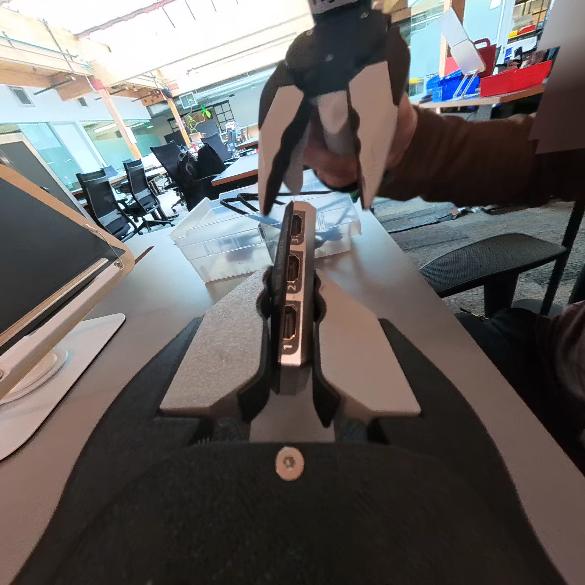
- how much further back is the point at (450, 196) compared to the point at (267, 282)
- 192 millimeters.
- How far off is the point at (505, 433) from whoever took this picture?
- 163 millimeters.
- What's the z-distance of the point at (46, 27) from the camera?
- 4338 millimeters.
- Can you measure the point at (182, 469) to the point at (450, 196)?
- 375 millimeters.
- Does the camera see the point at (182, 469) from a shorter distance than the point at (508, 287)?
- Yes.
